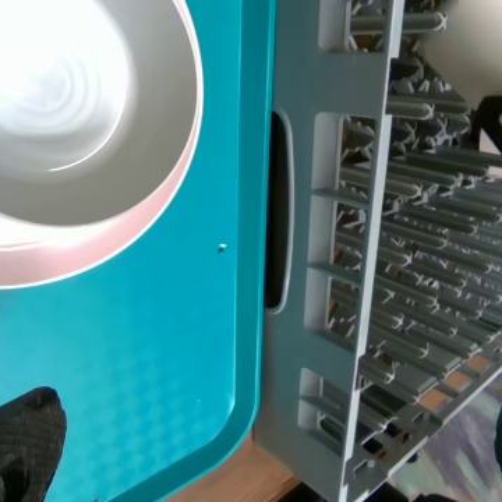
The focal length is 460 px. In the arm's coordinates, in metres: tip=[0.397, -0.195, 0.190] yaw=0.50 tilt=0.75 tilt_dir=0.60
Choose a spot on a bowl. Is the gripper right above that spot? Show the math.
Bowl: pixel (39, 88)
Going straight down, the gripper lands at: (46, 231)
Offset right in the picture ≈ 0.019 m
Offset up in the picture ≈ 0.057 m
Picture right, in the arm's axes = (cos(yaw), sin(yaw)) = (cos(0.50), sin(0.50)) = (0.878, 0.479)
Picture up, in the arm's axes = (-sin(yaw), cos(yaw)) = (-0.479, 0.878)
Move = offset right × picture right + offset up × picture up = 0.019 × (0.878, 0.479) + 0.057 × (-0.479, 0.878) = (-0.011, 0.059) m
Target = tip + move = (0.397, -0.195) + (-0.011, 0.059) = (0.386, -0.136) m
Distance to move = √((-0.011)² + 0.059²) = 0.060 m
Lined up (within 0.02 m)? 0.060 ≥ 0.02, so no
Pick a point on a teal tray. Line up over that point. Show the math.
Teal tray: pixel (135, 335)
Going straight down, the gripper lands at: (46, 231)
Offset right in the picture ≈ 0.054 m
Offset up in the picture ≈ -0.098 m
Picture right, in the arm's axes = (cos(yaw), sin(yaw)) = (cos(0.50), sin(0.50)) = (0.878, 0.479)
Picture up, in the arm's axes = (-sin(yaw), cos(yaw)) = (-0.479, 0.878)
Move = offset right × picture right + offset up × picture up = 0.054 × (0.878, 0.479) + (-0.098) × (-0.479, 0.878) = (0.094, -0.060) m
Target = tip + move = (0.397, -0.195) + (0.094, -0.060) = (0.491, -0.255) m
Distance to move = √(0.094² + (-0.060)²) = 0.112 m
Lined up before moving (within 0.02 m)? 0.112 ≥ 0.02, so no
